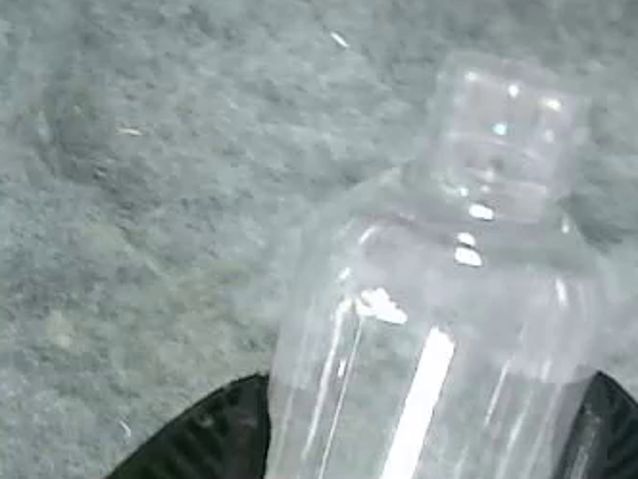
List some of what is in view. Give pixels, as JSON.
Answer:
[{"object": "uncapped clear plastic bottle", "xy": [433, 318]}]

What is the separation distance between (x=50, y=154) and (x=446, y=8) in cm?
8.1

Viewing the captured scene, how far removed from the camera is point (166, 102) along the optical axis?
0.550ft

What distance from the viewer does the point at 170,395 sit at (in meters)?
0.200

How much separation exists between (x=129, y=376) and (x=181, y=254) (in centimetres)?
3.4

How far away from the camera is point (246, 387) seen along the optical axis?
129 mm

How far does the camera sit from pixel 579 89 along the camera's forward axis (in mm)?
161

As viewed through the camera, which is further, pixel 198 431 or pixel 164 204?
pixel 164 204

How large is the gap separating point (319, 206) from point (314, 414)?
0.164 ft

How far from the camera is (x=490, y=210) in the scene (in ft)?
0.509

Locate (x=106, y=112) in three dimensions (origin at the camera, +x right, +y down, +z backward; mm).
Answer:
(-40, -24, -169)

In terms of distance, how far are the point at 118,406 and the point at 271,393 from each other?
7.5cm

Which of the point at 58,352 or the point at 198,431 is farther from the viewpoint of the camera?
the point at 58,352

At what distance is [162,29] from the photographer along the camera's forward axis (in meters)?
0.161

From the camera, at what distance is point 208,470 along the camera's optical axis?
0.111 meters

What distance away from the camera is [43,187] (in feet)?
0.583

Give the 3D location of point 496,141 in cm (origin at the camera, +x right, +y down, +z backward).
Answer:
(3.3, -1.8, -16.0)
